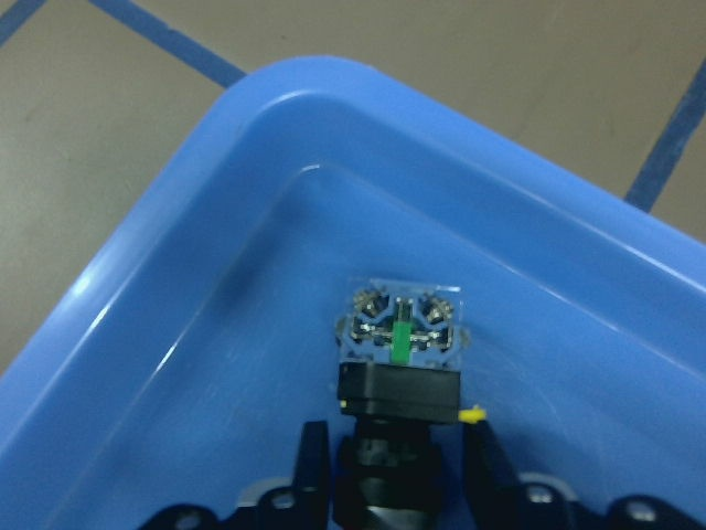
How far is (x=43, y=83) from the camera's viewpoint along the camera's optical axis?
0.634ft

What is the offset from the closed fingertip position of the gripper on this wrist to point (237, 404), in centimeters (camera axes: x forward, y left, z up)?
(0.2, 5.0, 1.4)

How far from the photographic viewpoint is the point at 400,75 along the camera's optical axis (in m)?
0.20

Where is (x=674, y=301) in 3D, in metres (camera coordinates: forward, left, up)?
(0.149, -0.093, -0.010)

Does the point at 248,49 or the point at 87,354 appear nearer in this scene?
the point at 87,354

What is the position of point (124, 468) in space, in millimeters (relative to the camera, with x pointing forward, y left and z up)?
(157, 71, -62)

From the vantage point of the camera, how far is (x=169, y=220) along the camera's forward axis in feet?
0.48

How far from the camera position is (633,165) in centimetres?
18.7

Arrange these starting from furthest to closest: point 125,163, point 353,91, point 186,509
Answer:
point 125,163 > point 353,91 > point 186,509

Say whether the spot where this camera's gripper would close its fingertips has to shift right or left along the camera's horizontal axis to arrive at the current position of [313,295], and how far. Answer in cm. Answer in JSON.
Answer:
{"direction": "left", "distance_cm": 2.7}

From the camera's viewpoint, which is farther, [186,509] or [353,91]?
[353,91]

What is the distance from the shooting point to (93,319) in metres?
0.14

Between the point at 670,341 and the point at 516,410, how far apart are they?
5.2cm

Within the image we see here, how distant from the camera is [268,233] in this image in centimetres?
17.6

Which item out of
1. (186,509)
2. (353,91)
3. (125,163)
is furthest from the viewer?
(125,163)

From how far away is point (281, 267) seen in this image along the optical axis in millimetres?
174

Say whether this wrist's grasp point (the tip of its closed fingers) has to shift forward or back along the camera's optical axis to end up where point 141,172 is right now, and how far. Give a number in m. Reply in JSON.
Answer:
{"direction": "forward", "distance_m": 0.024}

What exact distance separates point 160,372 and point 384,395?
0.249 ft

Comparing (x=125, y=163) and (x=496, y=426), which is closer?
(x=496, y=426)

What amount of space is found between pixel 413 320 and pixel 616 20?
155 mm

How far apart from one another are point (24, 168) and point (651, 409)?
22.9 cm

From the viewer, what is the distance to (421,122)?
6.19 inches

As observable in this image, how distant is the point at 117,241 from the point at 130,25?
106 mm

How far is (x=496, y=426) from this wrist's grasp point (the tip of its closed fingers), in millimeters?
33

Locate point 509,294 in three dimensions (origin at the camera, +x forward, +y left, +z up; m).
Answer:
(0.170, -0.051, -0.009)

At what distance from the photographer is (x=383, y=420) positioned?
13.8 centimetres

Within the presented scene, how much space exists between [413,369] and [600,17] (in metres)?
0.17
